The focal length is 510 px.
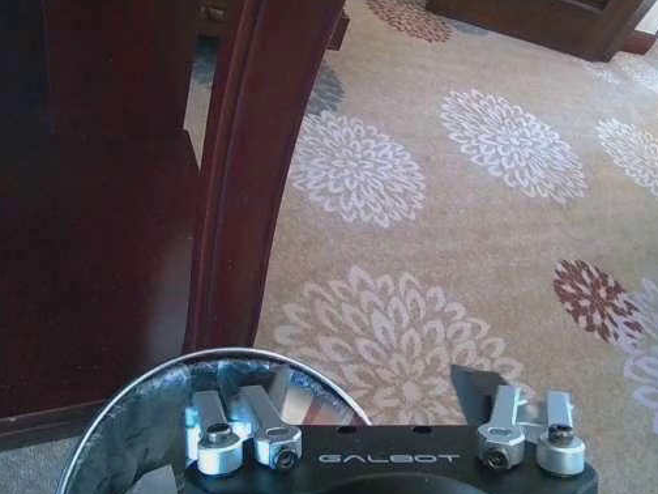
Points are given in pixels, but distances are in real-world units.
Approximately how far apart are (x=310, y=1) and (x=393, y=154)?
0.791 m

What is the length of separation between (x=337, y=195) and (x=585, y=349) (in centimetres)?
53.9

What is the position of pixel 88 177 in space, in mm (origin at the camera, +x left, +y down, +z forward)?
(331, -96, 715)

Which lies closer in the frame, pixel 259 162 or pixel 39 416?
pixel 259 162

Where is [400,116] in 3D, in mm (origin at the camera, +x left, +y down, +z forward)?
(-171, -310, 1228)

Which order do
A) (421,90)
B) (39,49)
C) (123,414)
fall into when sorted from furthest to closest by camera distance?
1. (421,90)
2. (39,49)
3. (123,414)

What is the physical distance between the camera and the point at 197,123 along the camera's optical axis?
974mm

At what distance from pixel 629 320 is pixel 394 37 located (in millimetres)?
1016

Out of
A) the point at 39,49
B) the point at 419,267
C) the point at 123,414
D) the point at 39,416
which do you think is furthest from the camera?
the point at 419,267

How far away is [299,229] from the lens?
87.6cm

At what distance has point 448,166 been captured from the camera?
3.797 feet

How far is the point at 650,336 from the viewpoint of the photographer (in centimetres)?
99.8

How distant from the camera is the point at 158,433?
424mm

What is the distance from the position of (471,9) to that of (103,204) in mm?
1559

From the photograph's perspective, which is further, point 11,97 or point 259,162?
point 11,97

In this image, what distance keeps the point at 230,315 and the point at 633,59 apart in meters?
2.396

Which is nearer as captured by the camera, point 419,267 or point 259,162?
point 259,162

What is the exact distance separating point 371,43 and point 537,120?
0.527 metres

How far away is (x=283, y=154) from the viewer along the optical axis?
1.404ft

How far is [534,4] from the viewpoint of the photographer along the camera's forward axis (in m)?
1.809

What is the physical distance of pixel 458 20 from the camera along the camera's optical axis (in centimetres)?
180.3

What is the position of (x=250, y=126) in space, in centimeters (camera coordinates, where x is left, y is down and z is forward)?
(6.0, -9.3, 39.9)

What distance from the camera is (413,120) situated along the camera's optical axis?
1.237m
